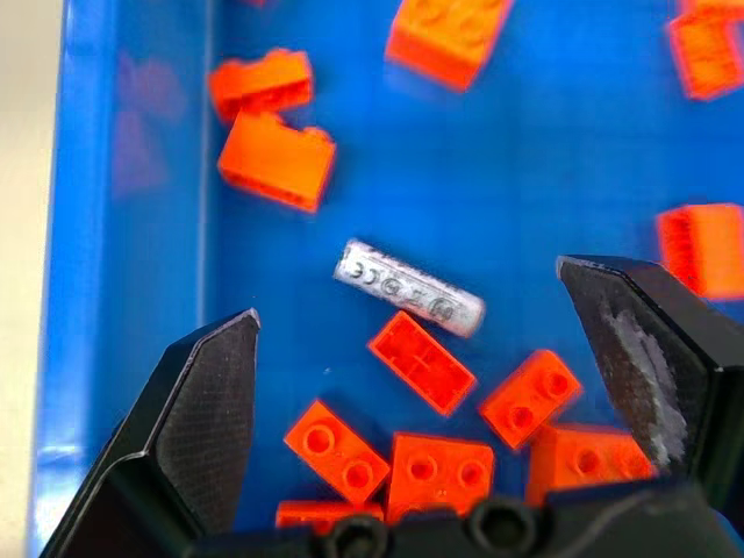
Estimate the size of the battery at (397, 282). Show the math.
True span ≈ 4.8 cm
Edges: (342, 257), (480, 321)
Span in the image = √((480 − 342)² + (321 − 257)²) = 152 px
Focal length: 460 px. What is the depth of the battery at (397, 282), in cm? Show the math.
Distance = focal length × true span ÷ span in the image = 460 × 4.8 ÷ 152 = 14.5 cm
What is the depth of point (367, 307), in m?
0.150
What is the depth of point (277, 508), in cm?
13.7
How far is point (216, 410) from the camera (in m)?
0.078
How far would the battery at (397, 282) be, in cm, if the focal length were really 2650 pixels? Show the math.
Distance = focal length × true span ÷ span in the image = 2650 × 4.8 ÷ 152 = 83.7 cm
